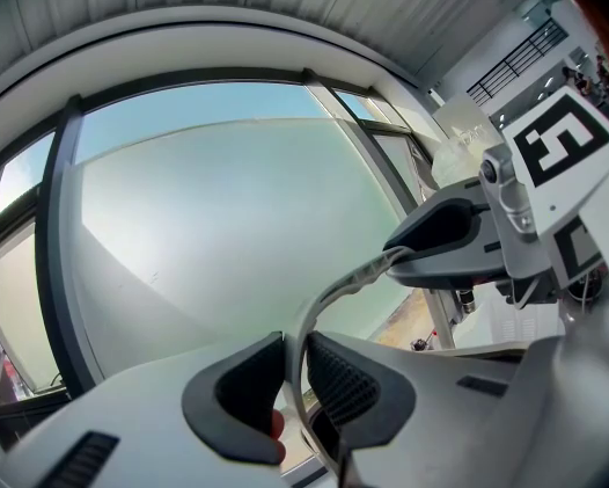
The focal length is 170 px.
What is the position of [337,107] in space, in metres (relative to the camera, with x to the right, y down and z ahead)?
(0.258, -1.005, 1.102)

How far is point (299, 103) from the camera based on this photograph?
1.073m

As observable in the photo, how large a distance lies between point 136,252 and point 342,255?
80.5cm

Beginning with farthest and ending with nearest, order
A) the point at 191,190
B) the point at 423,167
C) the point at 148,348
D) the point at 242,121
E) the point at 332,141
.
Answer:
the point at 423,167
the point at 332,141
the point at 242,121
the point at 191,190
the point at 148,348

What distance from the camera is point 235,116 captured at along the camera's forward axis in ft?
2.603

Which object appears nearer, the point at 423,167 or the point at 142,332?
the point at 142,332

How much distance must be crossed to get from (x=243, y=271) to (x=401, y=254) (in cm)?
52.6

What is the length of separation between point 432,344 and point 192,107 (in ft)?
5.682

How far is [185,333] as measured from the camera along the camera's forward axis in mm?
440

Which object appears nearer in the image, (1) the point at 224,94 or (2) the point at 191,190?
(2) the point at 191,190

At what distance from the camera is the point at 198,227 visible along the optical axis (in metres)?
0.556

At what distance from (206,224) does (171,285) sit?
0.803ft

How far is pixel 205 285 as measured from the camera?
51.1 cm

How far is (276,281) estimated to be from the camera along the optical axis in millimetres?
616

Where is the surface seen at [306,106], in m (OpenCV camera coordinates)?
(0.029, -1.009, 1.096)

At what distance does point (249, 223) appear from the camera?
641 millimetres

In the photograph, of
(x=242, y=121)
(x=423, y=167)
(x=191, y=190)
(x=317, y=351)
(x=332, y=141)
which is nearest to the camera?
(x=317, y=351)

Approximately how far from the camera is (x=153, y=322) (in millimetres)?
405

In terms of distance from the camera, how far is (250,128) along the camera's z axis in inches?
31.38

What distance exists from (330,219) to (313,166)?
0.310 m

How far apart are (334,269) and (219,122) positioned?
0.925 m

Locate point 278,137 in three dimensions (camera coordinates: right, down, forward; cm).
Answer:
(-13.1, -57.2, 84.8)

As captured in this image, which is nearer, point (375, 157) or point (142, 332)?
point (142, 332)
